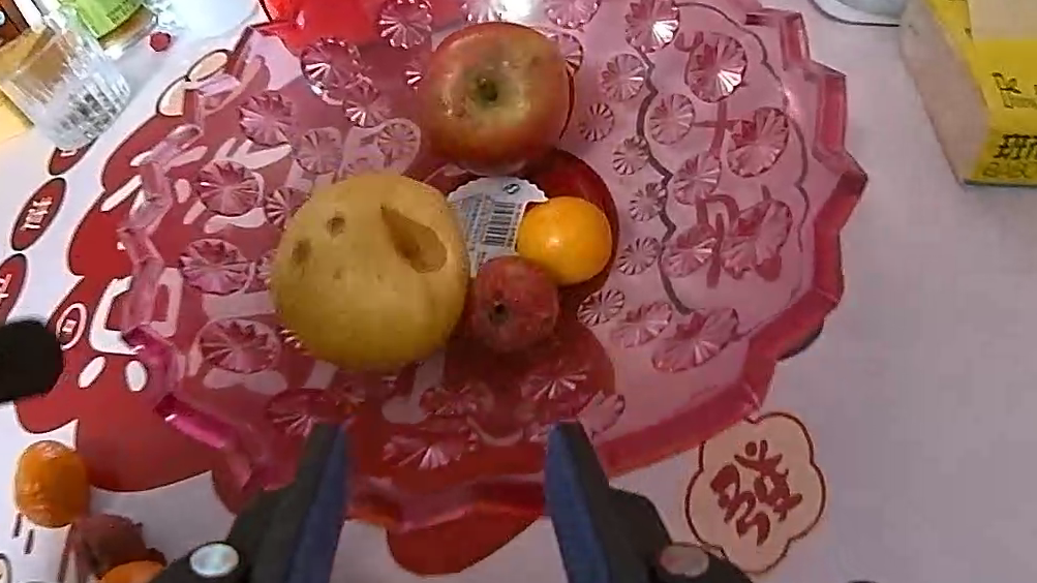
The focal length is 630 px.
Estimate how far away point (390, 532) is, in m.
0.212
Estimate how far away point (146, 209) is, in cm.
23.7
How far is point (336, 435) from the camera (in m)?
0.112
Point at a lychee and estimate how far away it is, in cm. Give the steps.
Pixel: (513, 301)
Endpoints: (490, 350), (534, 263)
Size in the image = √((534 − 490)² + (350 − 263)²) = 97 px
Physical size ≈ 3.4 cm
Distance from the camera = focal length × physical size ÷ size in the image = 630 × 3.4 ÷ 97 = 22.1 cm
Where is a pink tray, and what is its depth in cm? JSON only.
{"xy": [785, 288], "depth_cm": 15.5}
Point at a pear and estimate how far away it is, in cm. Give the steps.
Pixel: (368, 270)
Endpoints: (335, 365), (410, 178)
Size in the image = √((410 − 335)² + (365 − 178)²) = 201 px
Physical size ≈ 6.6 cm
Distance from the camera = focal length × physical size ÷ size in the image = 630 × 6.6 ÷ 201 = 20.7 cm
